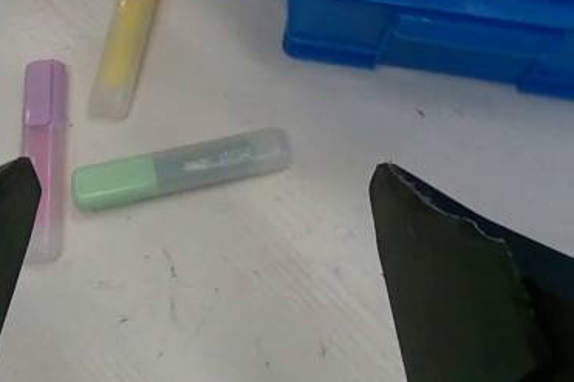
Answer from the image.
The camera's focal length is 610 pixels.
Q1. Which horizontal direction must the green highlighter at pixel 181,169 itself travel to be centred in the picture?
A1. Right.

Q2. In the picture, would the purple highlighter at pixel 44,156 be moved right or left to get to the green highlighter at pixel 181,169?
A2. Right.

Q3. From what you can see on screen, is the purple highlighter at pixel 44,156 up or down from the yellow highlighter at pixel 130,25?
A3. Down.

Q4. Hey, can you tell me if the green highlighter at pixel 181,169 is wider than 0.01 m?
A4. Yes.

